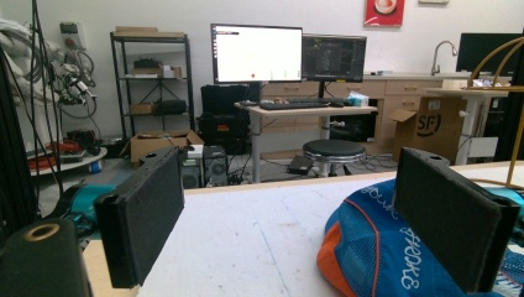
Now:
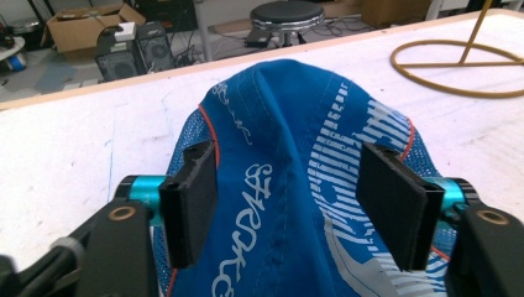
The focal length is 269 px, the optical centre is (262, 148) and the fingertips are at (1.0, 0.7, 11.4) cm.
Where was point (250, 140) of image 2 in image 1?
[396, 216]
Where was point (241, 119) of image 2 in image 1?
[391, 208]
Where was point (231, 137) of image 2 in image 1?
[379, 216]
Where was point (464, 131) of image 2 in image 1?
out of view
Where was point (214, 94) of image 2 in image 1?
[363, 193]
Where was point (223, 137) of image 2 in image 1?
[373, 216]
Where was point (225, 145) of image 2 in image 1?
[376, 220]
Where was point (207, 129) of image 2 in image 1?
[358, 211]
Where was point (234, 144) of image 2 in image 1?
[382, 219]
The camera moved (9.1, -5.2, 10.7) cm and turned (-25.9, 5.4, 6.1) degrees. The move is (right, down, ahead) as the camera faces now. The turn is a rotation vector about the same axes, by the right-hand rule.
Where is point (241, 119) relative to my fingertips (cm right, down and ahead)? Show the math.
Same point in image 1: (391, 208)
Lens distortion: small
Without the rotation = (391, 208) rotated by (25.9, -5.4, -6.1) degrees = (361, 72)
Disparity in x = 361 - 241 = 120 px
Pixels from centre = 361 - 262 = 99 px
Depth = (focal length * move right - pixels from centre * move ahead) / disparity = (269 * 9.1 - 99 * 10.7) / 120 = (2447.9 - 1059.3) / 120 = 1388.6 / 120 = 11.6 cm
Right of the camera = (x - centre x) * depth / focal length = (241 - 262) * 11.6 / 269 = -0.9 cm
Down from the camera = (y - centre y) * depth / focal length = (119 - 148) * 11.6 / 269 = -1.3 cm
From the fingertips = (right, down, depth) - fingertips = (-0.9, -1.3, 11.6) - (1.0, 0.7, 11.4) = (-1.9, -2.0, 0.2) cm
Between the fingers? no
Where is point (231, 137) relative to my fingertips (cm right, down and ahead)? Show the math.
Same point in image 1: (379, 216)
Lens distortion: small
Without the rotation = (379, 216) rotated by (25.9, -5.4, -6.1) degrees = (349, 81)
Disparity in x = 349 - 231 = 118 px
Pixels from centre = 349 - 262 = 87 px
Depth = (focal length * move right - pixels from centre * move ahead) / disparity = (269 * 9.1 - 87 * 10.7) / 118 = (2447.9 - 930.9) / 118 = 1517 / 118 = 12.9 cm
Right of the camera = (x - centre x) * depth / focal length = (231 - 262) * 12.9 / 269 = -1.5 cm
Down from the camera = (y - centre y) * depth / focal length = (137 - 148) * 12.9 / 269 = -0.5 cm
From the fingertips = (right, down, depth) - fingertips = (-1.5, -0.5, 12.9) - (1.0, 0.7, 11.4) = (-2.5, -1.2, 1.5) cm
Between the fingers? no
